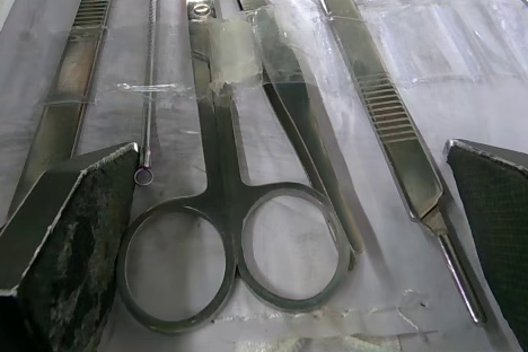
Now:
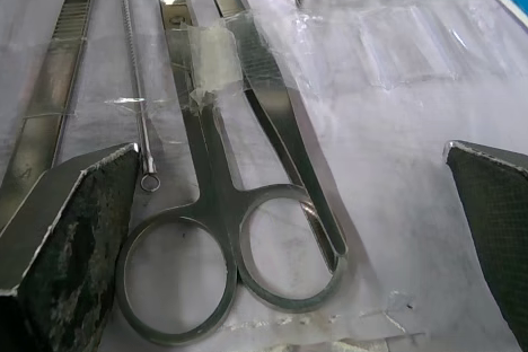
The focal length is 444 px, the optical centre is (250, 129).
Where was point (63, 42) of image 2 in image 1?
[84, 30]
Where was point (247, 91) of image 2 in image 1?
[266, 85]
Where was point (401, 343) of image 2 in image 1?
[413, 340]
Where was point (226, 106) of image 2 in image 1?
[244, 99]
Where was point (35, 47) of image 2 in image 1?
[56, 35]
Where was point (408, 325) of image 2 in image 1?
[421, 323]
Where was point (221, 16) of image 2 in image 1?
[242, 9]
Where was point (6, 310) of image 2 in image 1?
on the gripper
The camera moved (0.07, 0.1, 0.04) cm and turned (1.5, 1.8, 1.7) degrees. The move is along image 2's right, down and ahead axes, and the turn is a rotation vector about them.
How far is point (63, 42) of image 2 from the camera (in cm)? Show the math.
In image 1: (84, 30)
Lens distortion: small
With the camera's turn undone = (84, 30) rotated by (-1.5, -1.8, -1.7) degrees = (66, 46)
Parallax in y = 46 - 42 = 4 px, too small to triangulate
Estimated depth: about 12.3 cm
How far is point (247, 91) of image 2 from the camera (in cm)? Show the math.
In image 1: (266, 85)
Lens distortion: small
With the camera's turn undone = (266, 85) rotated by (-1.5, -1.8, -1.7) degrees = (251, 96)
Parallax in y = 96 - 91 = 5 px, too small to triangulate
Estimated depth: about 11.4 cm
